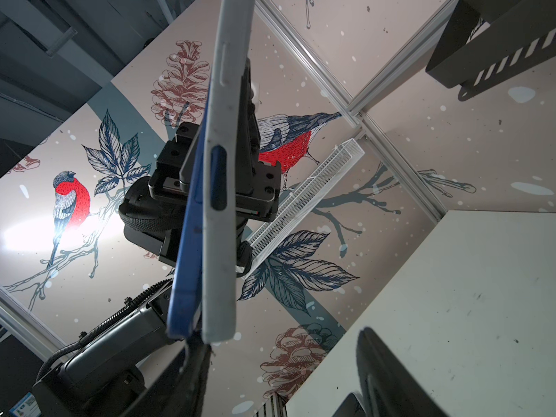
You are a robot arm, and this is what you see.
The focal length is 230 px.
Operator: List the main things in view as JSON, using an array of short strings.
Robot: ["black robot arm", "flat blue and pale grey object", "wall panels printed with birds and plants", "metal frame bars", "white surface", "dark slotted bracket", "dark gripper fingers"]
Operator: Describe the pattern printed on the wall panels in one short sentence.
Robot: The panels show red-breasted birds, dark leaves, branches and reddish pine cones with pale spots.
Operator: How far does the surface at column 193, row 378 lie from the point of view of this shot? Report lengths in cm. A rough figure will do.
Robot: 8 cm, roughly.
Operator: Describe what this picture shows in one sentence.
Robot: A black robot arm and a blue and pale grey flat object seen edge-on stand in front of panels printed with birds, leaves and pine cones, beside a plain white surface.
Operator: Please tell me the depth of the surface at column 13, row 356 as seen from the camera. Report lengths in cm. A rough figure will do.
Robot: The camera is 66 cm from the surface at column 13, row 356.
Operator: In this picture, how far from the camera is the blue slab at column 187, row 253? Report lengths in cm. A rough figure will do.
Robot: Approximately 8 cm.
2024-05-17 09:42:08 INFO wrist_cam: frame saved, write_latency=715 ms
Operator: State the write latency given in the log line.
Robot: 715 ms
